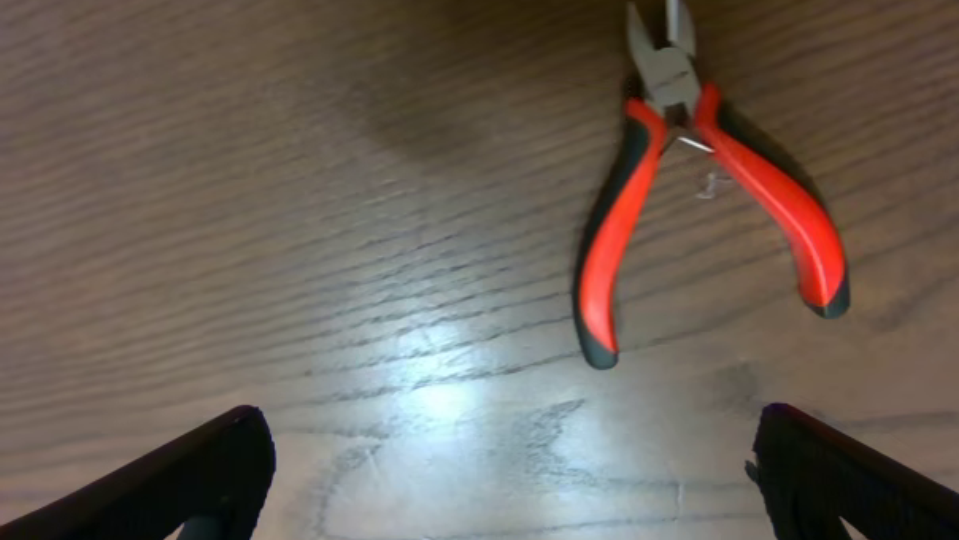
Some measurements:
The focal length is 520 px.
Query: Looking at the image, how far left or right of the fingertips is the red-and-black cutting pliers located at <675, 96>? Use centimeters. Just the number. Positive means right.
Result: 4.6
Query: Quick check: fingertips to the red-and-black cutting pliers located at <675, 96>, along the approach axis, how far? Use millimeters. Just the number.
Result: 73
